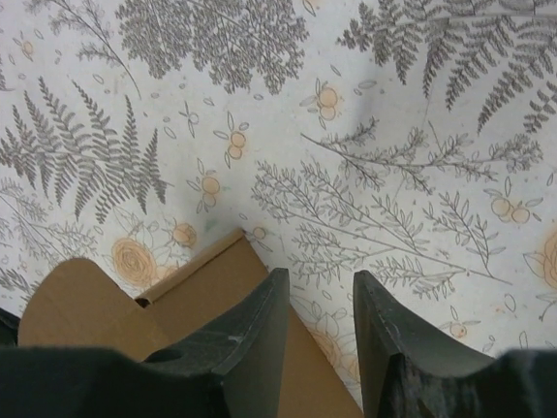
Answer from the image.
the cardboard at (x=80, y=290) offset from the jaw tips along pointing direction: 0.7 centimetres
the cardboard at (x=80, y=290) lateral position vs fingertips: Left: 9.8 centimetres
